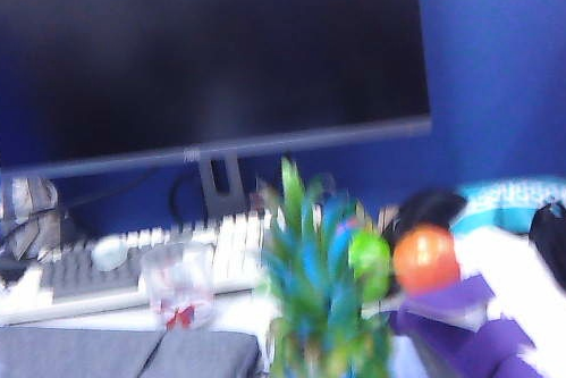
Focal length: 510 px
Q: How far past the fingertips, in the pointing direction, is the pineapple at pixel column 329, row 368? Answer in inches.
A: 5 in.
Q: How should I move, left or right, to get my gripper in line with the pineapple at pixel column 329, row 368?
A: Right.
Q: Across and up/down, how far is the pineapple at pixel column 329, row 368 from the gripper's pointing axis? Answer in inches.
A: Right 2 in / down 8 in.
